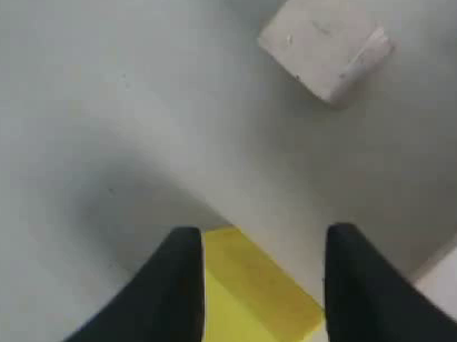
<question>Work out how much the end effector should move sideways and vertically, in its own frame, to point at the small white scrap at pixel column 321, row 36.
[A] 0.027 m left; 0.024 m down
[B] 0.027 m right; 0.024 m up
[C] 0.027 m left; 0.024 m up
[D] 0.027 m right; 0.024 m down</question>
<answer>[B] 0.027 m right; 0.024 m up</answer>
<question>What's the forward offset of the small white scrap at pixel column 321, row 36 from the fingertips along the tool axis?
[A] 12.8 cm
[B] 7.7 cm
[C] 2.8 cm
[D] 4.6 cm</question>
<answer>[A] 12.8 cm</answer>
